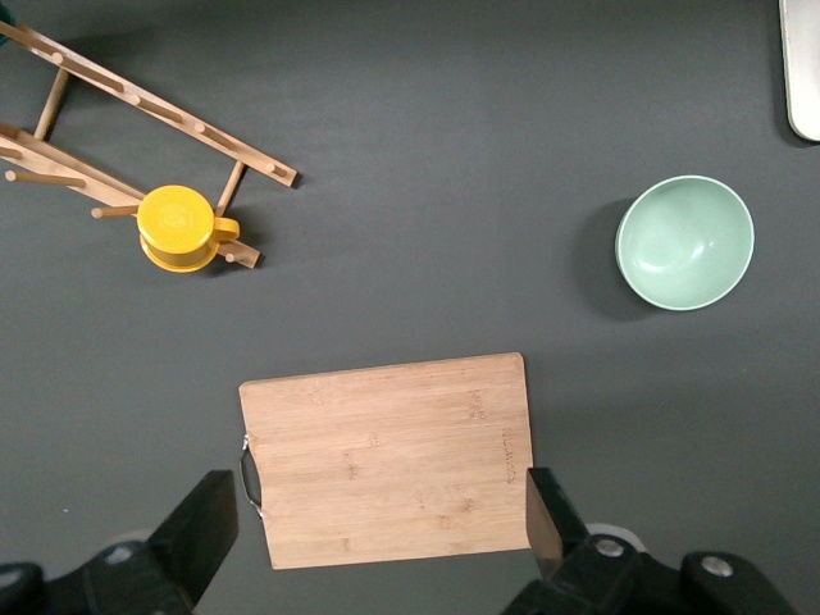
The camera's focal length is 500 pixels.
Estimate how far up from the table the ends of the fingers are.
410 mm.
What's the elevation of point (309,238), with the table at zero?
0 mm.
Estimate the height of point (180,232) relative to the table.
106 mm.
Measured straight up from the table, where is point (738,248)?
42 mm.
